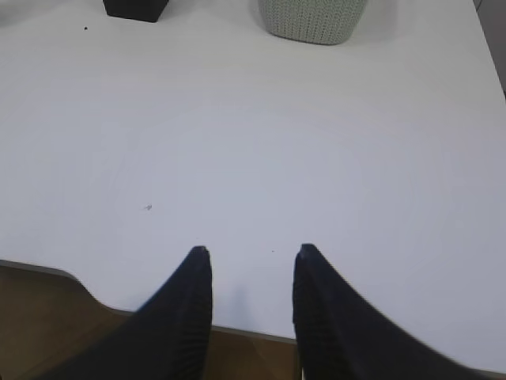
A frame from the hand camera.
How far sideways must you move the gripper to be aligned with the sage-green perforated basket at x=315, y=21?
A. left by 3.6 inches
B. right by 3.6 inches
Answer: B
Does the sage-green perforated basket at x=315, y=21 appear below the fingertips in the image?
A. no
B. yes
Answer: A
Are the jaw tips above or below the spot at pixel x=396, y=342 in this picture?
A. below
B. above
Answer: B
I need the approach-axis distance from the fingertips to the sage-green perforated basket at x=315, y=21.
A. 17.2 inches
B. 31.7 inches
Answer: A
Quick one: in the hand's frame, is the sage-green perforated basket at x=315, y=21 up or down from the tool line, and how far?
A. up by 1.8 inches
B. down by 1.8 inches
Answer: A
